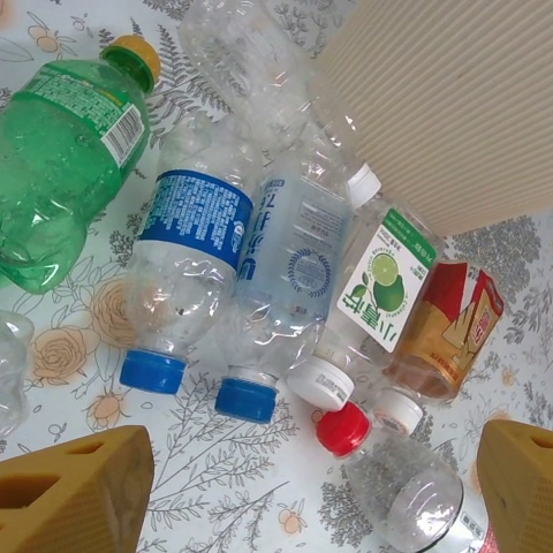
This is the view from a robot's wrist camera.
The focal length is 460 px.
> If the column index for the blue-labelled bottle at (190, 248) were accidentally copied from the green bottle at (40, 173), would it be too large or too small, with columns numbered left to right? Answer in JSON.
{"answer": "too small"}
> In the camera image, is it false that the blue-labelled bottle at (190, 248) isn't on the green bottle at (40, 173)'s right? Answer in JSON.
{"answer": "yes"}
